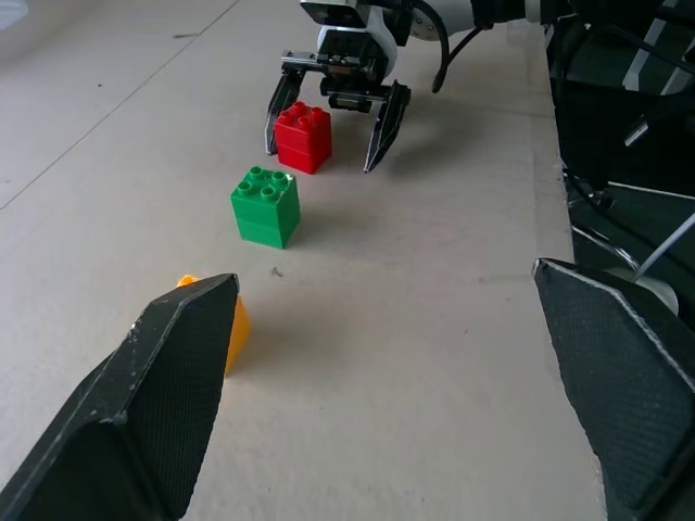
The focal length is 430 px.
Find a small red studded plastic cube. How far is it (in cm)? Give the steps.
Pixel: (302, 127)
Edges: (303, 103), (303, 170)
Apparent size = 170 − 103 = 67 px
Real size ≈ 4.8 cm
Depth = focal length × real size ÷ apparent size = 430 × 4.8 ÷ 67 = 30.8 cm
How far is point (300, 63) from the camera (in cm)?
33.7
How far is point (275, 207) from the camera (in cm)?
24.9
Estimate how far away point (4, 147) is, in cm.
35.2
